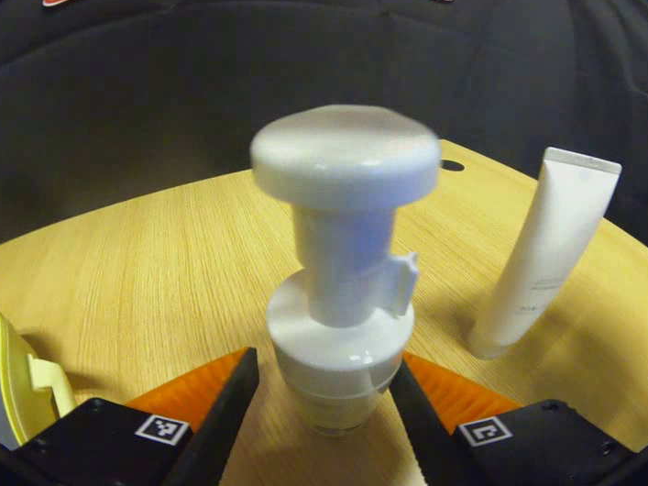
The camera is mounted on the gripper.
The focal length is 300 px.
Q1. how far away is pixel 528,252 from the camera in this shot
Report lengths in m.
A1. Roughly 0.121 metres from the viewpoint.

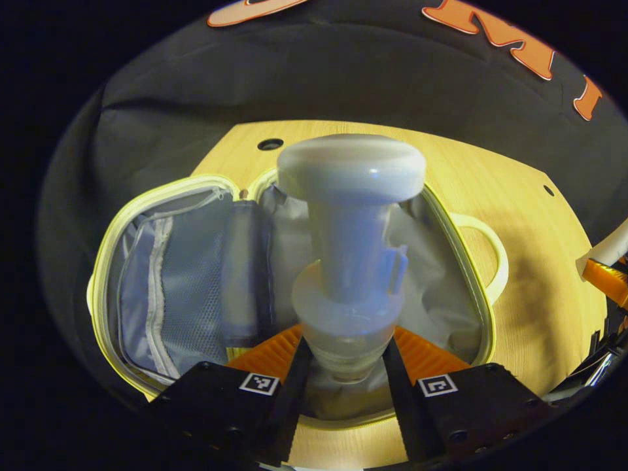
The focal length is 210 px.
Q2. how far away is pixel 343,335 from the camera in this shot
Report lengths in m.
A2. Roughly 0.076 metres from the viewpoint.

